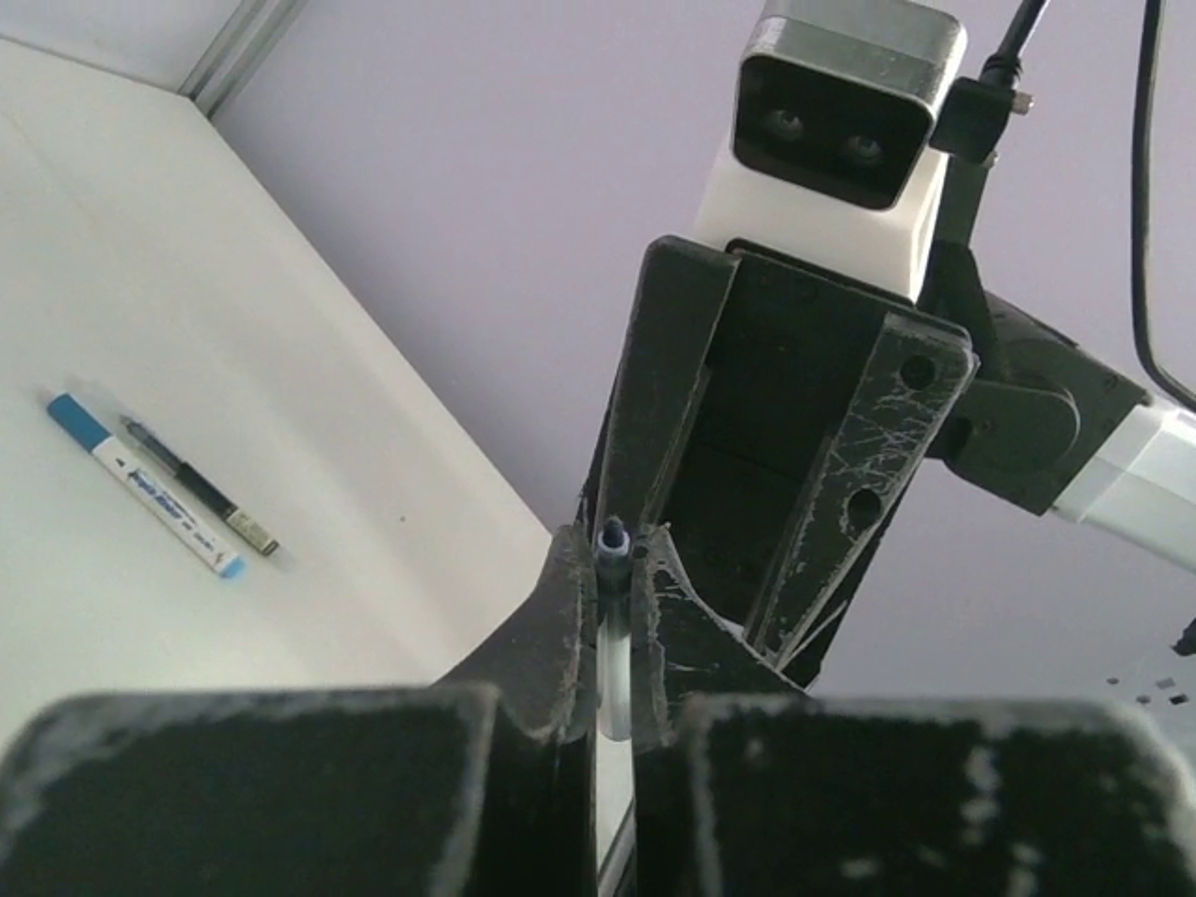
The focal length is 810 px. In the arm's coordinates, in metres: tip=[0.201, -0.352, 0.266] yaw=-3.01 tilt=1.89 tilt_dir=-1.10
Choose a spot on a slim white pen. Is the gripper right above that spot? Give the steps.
Slim white pen: at (109, 453)
Spot straight below the gripper: below the picture
Gap right in the picture: about -0.119 m
Gap up in the picture: about 0.234 m
Picture right, in the arm's axes = (cos(yaw), sin(yaw)) = (cos(-3.01), sin(-3.01)) = (-0.991, -0.131)
Picture up, in the arm's axes = (-sin(yaw), cos(yaw)) = (0.131, -0.991)
Move = gap right * picture right + gap up * picture up = -0.119 * (-0.991, -0.131) + 0.234 * (0.131, -0.991) = (0.149, -0.216) m
Target = tip + move = (0.201, -0.352) + (0.149, -0.216) = (0.350, -0.568) m
Length of the move = sqrt(0.149^2 + (-0.216)^2) = 0.262 m
Lined up (within 0.02 m)? 0.262 >= 0.02, so no
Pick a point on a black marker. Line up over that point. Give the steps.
Black marker: at (185, 475)
Spot straight below the gripper: below the picture
Gap right in the picture: about -0.087 m
Gap up in the picture: about 0.256 m
Picture right, in the arm's axes = (cos(yaw), sin(yaw)) = (cos(-3.01), sin(-3.01)) = (-0.991, -0.131)
Picture up, in the arm's axes = (-sin(yaw), cos(yaw)) = (0.131, -0.991)
Move = gap right * picture right + gap up * picture up = -0.087 * (-0.991, -0.131) + 0.256 * (0.131, -0.991) = (0.120, -0.242) m
Target = tip + move = (0.201, -0.352) + (0.120, -0.242) = (0.321, -0.594) m
Length of the move = sqrt(0.120^2 + (-0.242)^2) = 0.270 m
Already lined up (within 0.02 m)? 0.270 >= 0.02, so no
